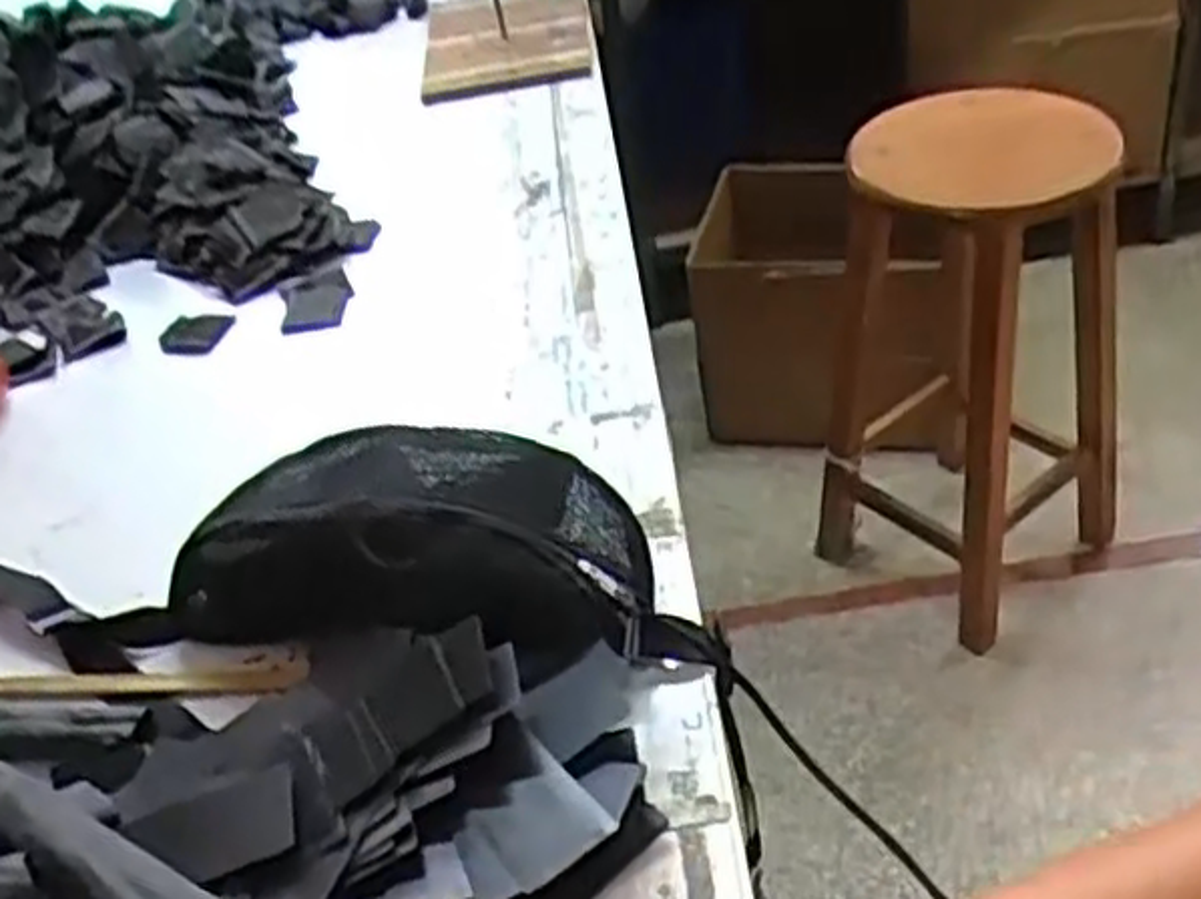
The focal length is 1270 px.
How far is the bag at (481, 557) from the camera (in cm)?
71.0
